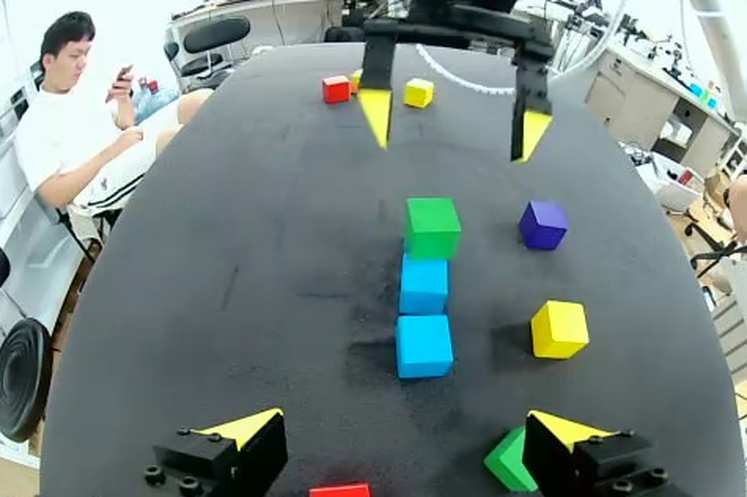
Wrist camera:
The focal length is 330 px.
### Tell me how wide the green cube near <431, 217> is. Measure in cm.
3.3cm.

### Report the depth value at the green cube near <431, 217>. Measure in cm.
20.5cm.

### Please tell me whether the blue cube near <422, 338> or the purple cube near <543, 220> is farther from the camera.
The purple cube.

